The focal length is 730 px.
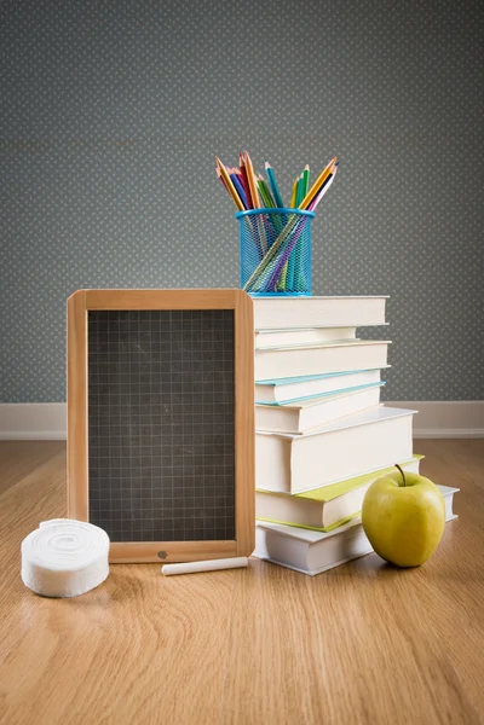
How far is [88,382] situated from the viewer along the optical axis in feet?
3.42

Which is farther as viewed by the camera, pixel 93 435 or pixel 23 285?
pixel 23 285

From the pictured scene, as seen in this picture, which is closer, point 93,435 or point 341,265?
point 93,435

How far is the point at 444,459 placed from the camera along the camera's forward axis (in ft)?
6.31

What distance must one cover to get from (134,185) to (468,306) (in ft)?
3.77

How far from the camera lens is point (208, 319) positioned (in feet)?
3.43

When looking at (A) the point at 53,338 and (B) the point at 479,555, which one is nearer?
(B) the point at 479,555

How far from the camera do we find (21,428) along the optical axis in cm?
239

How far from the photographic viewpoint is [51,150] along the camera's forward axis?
7.68 ft

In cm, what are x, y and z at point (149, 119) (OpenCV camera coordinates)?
(-30, -78, 234)

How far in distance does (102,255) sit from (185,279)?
0.28 m

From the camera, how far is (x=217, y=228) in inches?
92.4

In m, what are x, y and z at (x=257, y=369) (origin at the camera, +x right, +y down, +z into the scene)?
(0.02, 0.01, 1.10)

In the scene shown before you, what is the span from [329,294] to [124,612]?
5.28ft

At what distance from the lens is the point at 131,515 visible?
1.03m

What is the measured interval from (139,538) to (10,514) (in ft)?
1.47

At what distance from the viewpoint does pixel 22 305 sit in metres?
2.37

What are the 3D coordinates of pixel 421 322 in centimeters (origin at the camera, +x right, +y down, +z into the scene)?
(59, -13, 238)

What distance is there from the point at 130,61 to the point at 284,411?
1671 millimetres

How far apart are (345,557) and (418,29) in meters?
1.88

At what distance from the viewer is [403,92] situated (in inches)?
91.8
